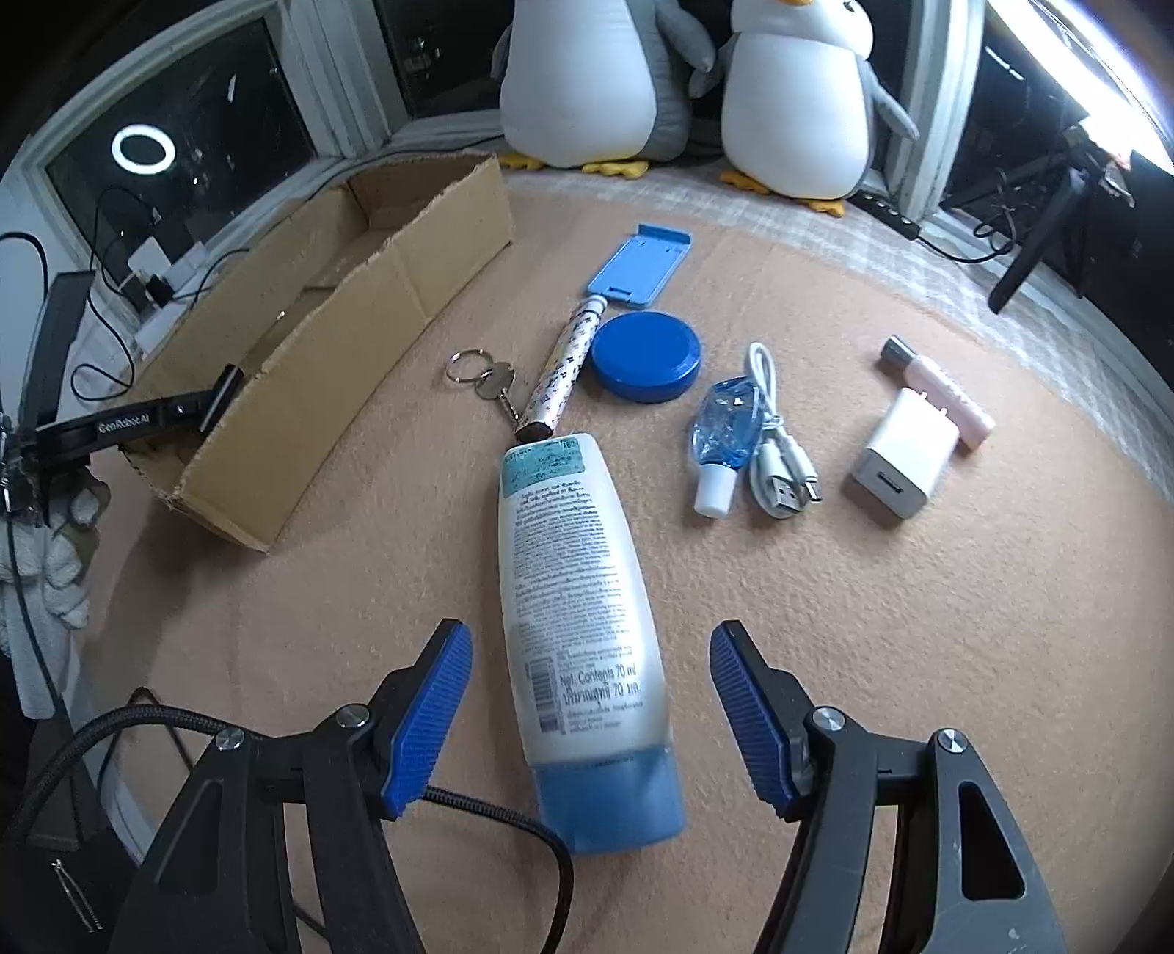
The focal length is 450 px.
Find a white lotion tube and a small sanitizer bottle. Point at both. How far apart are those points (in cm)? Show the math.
White lotion tube: at (580, 610), depth ≈ 12.9 cm
Small sanitizer bottle: at (723, 434), depth ≈ 16.4 cm
Gap in the image plane ≈ 7.8 cm
Depth gap = 16.4 - 12.9 = 3.5 cm
Total distance = √(gap in the image plane² + depth gap²) = √(7.8² + 3.5²) = 8.5 cm
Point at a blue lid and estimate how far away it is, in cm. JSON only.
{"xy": [646, 357], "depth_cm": 18.7}
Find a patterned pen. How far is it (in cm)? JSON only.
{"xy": [562, 371], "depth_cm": 17.9}
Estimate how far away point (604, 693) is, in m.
0.117
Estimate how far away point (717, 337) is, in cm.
20.5
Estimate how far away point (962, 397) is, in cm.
15.7
